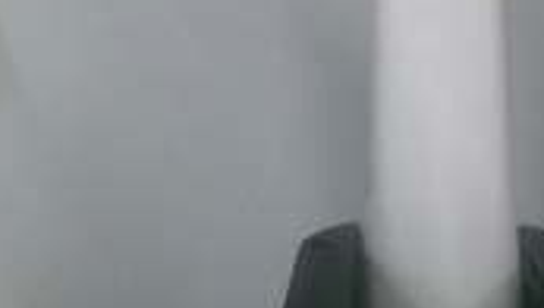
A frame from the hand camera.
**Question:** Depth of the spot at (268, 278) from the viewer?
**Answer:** Approx. 0.150 metres

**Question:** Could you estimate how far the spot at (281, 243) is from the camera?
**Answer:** Approx. 0.152 metres

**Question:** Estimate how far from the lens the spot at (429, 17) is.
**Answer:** Approx. 0.082 metres

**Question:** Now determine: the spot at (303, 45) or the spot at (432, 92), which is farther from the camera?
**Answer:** The spot at (303, 45)

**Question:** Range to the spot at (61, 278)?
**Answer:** Approx. 0.162 metres

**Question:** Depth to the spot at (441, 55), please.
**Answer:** Approx. 0.080 metres

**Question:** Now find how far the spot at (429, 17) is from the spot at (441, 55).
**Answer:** Approx. 0.005 metres

